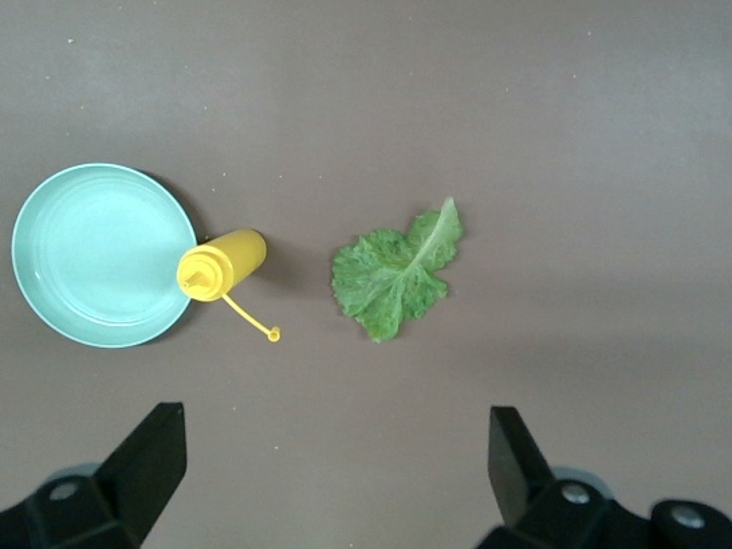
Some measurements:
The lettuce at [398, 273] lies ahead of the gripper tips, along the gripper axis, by 39 cm.
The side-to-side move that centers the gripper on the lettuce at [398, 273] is 4 cm to the right.
